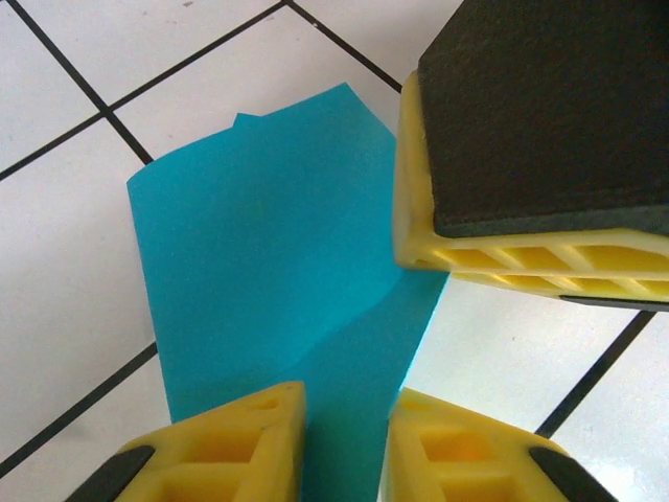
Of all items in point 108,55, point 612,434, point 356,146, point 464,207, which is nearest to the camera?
point 464,207

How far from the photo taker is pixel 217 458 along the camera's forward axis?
0.07 meters

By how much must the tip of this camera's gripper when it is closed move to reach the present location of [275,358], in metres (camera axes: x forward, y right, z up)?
(0.036, -0.019, 0.001)

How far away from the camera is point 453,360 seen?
5.19 inches

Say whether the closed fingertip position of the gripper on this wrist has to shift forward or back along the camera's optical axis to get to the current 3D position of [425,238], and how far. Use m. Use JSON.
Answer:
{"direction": "back", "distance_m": 0.028}

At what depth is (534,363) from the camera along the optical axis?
131 millimetres

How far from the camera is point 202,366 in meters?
0.13

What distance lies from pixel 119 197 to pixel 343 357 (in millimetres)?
106

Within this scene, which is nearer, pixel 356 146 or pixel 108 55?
pixel 356 146

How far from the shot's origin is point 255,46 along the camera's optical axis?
189 millimetres

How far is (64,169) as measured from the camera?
165 mm

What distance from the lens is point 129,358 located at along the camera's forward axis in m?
0.14

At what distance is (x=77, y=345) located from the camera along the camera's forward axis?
137 mm

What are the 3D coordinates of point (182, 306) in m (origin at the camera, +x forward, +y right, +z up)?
(0.138, -0.050, -0.018)

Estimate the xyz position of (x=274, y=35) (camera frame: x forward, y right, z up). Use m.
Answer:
(0.191, -0.027, 0.102)

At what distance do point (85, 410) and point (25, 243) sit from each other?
0.225ft

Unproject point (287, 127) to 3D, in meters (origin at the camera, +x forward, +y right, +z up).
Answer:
(0.166, -0.018, 0.051)

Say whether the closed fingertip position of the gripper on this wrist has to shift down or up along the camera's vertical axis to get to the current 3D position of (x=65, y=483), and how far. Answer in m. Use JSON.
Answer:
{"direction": "down", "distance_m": 0.034}

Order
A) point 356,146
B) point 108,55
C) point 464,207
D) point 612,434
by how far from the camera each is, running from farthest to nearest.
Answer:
1. point 108,55
2. point 356,146
3. point 612,434
4. point 464,207

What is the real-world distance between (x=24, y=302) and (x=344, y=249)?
0.372 ft

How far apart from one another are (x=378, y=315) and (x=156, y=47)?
6.33 inches

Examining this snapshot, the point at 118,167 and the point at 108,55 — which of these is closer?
the point at 118,167

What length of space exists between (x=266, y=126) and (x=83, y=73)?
0.302 feet

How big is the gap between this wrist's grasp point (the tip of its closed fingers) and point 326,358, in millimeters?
32

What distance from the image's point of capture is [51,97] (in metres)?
0.18

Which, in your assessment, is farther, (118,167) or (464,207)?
(118,167)

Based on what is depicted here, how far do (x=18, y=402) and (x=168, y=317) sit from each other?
53 millimetres
